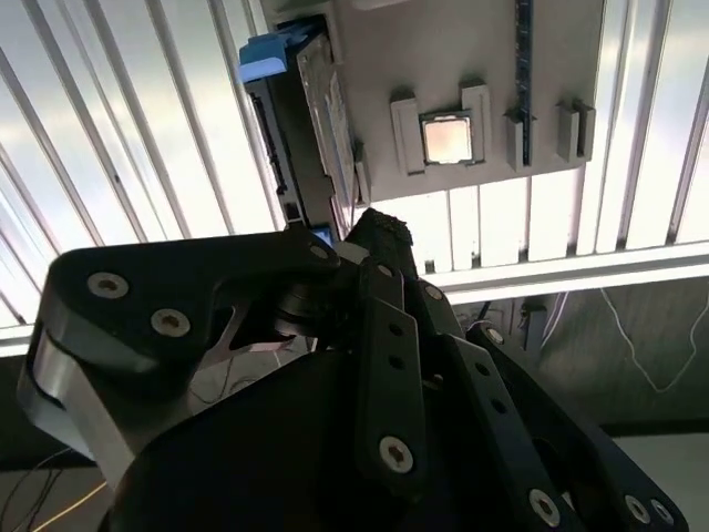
> From the camera's point of view, which is nearer: the point at x=401, y=150 or the point at x=341, y=279?
Options: the point at x=341, y=279 | the point at x=401, y=150
the point at x=341, y=279
> Does the camera see the point at x=684, y=110 at a greater distance than the point at x=399, y=444?
Options: Yes | No
Yes
> What is the Euclidean distance between the point at x=213, y=60 and the point at x=399, y=444?
Options: 305 millimeters | 1170 millimeters | 478 millimeters | 748 millimeters
305 millimeters
> The point at x=170, y=323 is how far from the camera?
Options: 73 millimeters | 135 millimeters
73 millimeters
> Is distance camera to the point at x=356, y=460 smaller than 90 millimeters?
Options: No | Yes
Yes
> From the camera's point of view, is the point at x=213, y=60 more than 220 millimeters away?
Options: No | Yes
Yes
